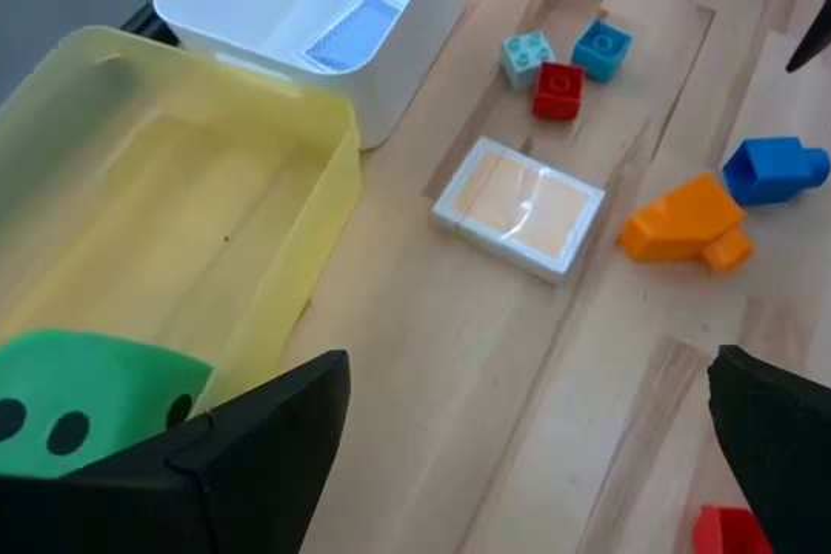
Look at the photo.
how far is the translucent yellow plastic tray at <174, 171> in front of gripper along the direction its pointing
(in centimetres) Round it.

24 centimetres from the fingertips.

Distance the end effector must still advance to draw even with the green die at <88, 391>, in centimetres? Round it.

That'd be 8 centimetres.

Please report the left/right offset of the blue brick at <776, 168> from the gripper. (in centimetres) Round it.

Roughly 18 centimetres right for the blue brick at <776, 168>.

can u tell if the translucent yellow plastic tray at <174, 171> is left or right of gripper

Easy: left.

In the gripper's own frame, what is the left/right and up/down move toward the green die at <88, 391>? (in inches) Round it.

The in-plane displacement from the gripper axis to the green die at <88, 391> amounts to 7 inches left and 2 inches down.

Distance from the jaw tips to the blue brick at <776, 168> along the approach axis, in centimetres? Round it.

Around 22 centimetres to go.

